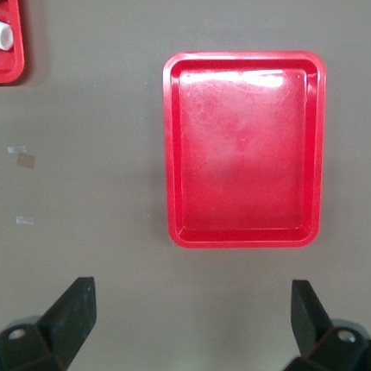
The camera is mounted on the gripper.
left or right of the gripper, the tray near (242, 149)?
right
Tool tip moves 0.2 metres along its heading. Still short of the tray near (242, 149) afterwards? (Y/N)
Y.
